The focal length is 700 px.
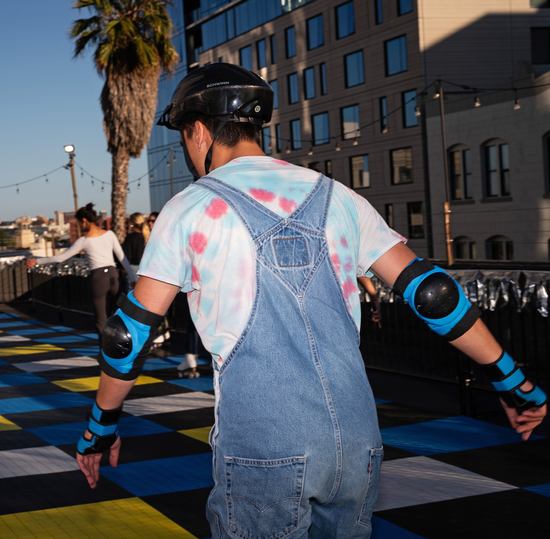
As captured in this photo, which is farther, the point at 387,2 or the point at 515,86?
the point at 387,2

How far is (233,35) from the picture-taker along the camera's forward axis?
162 ft

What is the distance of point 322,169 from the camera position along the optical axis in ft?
142

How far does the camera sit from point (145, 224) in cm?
1120

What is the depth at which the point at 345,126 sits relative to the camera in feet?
135

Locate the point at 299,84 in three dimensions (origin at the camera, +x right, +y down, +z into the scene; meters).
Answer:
(1.57, -11.64, 44.16)

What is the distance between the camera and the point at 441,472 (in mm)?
4578

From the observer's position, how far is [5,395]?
7418mm

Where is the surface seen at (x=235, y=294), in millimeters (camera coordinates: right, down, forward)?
(-94, 59, 1676)

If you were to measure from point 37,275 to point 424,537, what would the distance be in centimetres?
1480

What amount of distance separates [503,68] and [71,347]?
3316 centimetres

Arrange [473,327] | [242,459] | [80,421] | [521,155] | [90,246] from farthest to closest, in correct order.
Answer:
[521,155], [90,246], [80,421], [473,327], [242,459]

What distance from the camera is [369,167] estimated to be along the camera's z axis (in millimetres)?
39938

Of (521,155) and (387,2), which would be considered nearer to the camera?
(521,155)

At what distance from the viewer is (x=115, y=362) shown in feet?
6.06

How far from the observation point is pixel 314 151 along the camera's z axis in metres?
43.6

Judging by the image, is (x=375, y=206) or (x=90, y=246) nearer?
(x=90, y=246)

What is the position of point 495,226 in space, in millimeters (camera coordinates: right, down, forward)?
(9717, -1913, 31000)

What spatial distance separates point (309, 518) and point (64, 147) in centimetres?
2517

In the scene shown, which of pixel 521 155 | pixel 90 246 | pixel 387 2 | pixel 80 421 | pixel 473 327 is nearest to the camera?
pixel 473 327

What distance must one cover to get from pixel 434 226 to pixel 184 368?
26.8 metres

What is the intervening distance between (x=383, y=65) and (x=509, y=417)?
37.8 m

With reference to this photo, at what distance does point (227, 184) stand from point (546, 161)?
28.9m
